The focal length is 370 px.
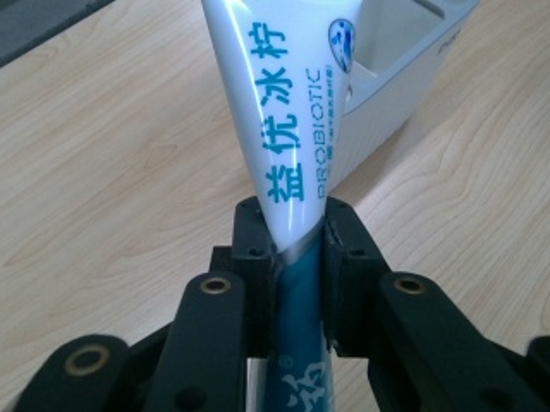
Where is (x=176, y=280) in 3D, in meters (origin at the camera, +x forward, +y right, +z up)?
(0.261, -0.070, -0.053)

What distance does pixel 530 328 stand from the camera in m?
0.253

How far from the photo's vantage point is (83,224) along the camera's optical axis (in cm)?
27.7

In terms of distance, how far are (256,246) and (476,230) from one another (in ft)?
0.814

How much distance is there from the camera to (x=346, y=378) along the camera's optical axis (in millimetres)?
238

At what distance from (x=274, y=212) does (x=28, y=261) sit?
0.257 m

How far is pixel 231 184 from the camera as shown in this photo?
0.292m

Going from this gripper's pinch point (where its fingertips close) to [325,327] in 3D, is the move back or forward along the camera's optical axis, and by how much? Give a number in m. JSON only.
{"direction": "back", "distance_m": 0.026}

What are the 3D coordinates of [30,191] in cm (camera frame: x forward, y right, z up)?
(28.7, -19.7, 1.2)

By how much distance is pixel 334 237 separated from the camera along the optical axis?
8.6 centimetres

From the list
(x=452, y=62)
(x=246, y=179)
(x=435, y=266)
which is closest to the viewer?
(x=435, y=266)

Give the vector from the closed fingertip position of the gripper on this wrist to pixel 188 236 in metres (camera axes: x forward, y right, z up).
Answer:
(0.161, -0.068, -0.015)

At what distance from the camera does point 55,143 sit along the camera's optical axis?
0.306 m

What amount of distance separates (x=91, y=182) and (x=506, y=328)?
317 mm

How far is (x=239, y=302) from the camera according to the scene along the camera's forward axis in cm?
6.7

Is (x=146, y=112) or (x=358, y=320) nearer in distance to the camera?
(x=358, y=320)

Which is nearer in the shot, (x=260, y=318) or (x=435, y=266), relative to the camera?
(x=260, y=318)

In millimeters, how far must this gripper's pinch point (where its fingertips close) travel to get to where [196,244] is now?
171

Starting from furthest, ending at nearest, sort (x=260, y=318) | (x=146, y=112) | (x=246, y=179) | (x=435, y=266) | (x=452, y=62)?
(x=452, y=62) → (x=146, y=112) → (x=246, y=179) → (x=435, y=266) → (x=260, y=318)

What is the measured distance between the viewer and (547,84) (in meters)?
0.335

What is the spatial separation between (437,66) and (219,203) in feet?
0.583

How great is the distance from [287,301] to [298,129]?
4.0cm

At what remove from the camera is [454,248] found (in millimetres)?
274

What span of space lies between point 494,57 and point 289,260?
35.5 centimetres

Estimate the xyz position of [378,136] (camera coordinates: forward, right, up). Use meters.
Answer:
(0.274, 0.074, 0.050)

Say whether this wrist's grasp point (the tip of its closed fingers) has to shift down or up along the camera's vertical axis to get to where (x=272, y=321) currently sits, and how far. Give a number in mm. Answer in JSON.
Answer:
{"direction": "down", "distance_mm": 18}

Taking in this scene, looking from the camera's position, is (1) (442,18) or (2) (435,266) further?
(2) (435,266)
